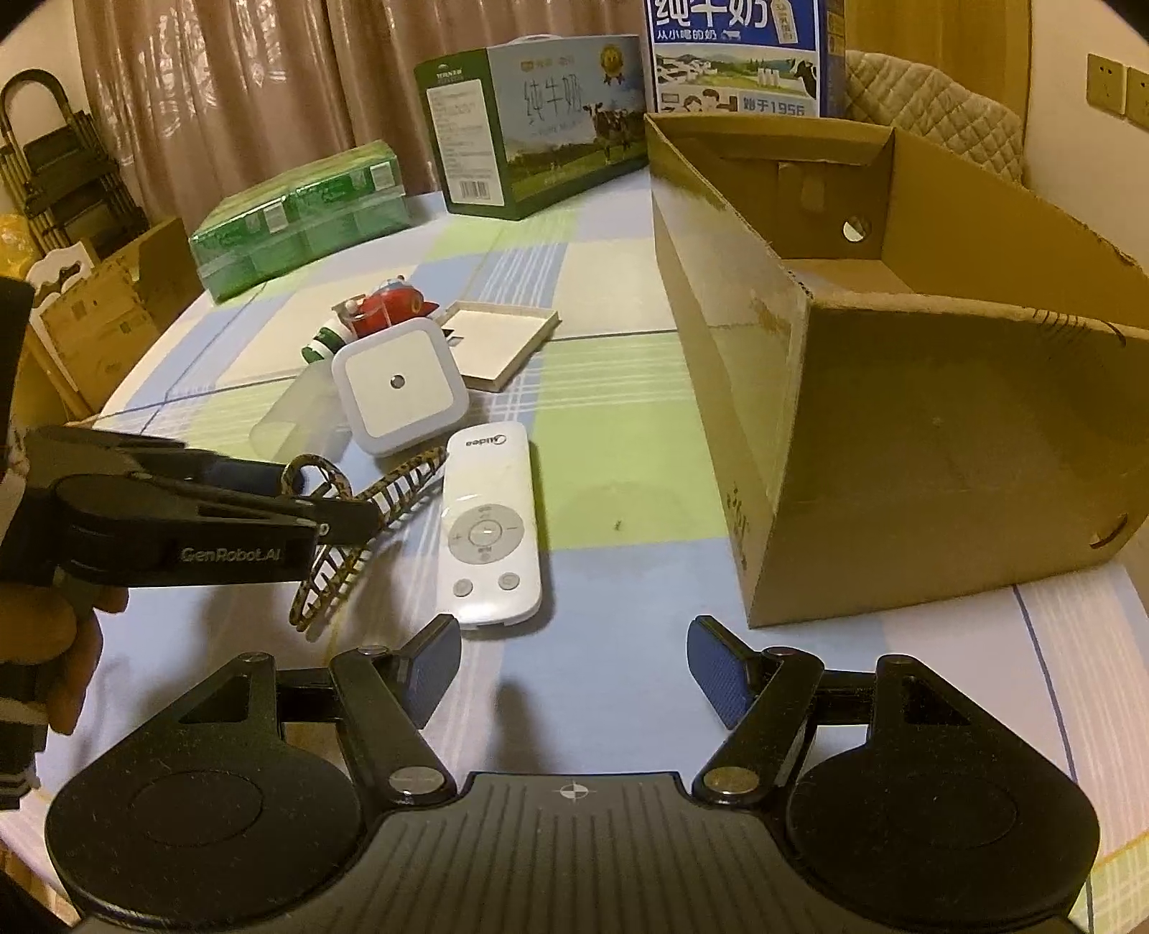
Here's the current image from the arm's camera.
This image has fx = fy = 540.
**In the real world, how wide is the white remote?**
4.1 centimetres

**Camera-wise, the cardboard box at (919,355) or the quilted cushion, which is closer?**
the cardboard box

